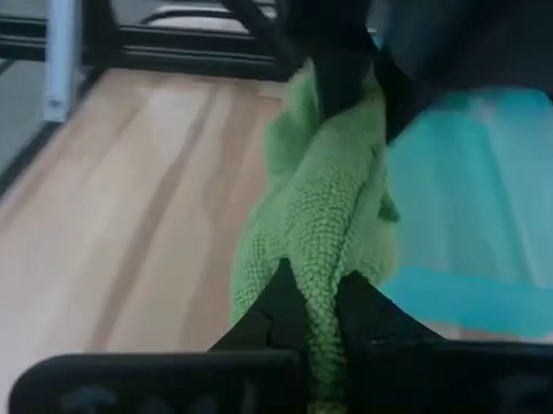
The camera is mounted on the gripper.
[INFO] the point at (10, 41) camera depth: 421mm
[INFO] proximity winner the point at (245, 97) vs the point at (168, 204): the point at (168, 204)
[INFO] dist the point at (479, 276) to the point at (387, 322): 248mm
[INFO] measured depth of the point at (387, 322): 68mm
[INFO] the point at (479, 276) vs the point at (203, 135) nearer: the point at (479, 276)
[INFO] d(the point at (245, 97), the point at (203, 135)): 79mm
